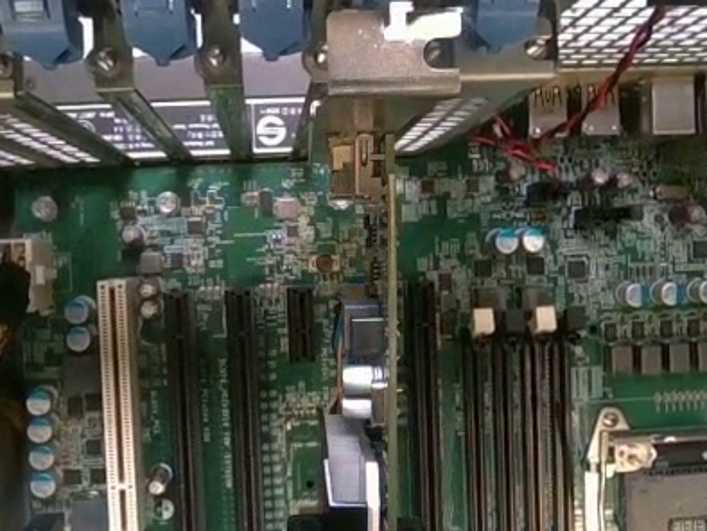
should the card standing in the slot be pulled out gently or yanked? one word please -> gently
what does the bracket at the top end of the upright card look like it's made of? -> it looks like it's made of shiny bare metal, probably steel.
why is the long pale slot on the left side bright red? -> it isn't red, that slot is an off-white or cream colour.
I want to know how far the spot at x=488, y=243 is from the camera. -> 9.9 in
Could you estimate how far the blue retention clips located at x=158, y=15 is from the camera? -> 4.6 in
